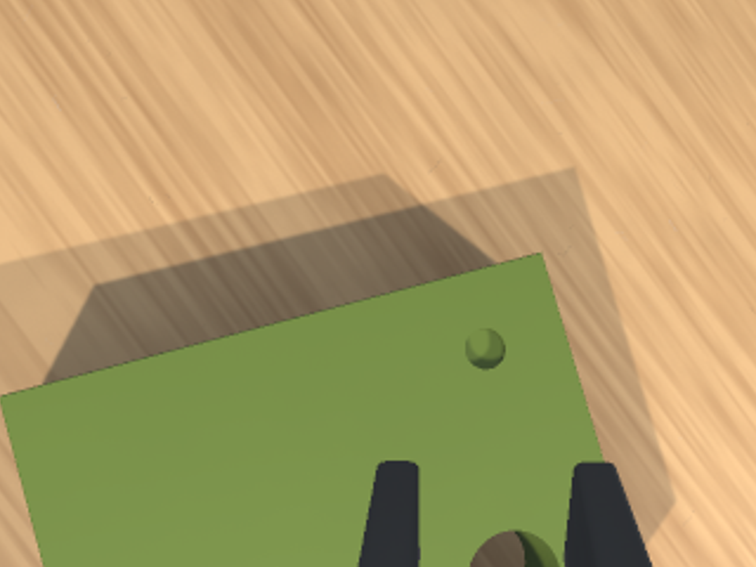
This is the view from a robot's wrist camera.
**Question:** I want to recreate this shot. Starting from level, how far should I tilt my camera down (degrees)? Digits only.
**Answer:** 78

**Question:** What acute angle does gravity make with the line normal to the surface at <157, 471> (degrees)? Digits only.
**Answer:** 0

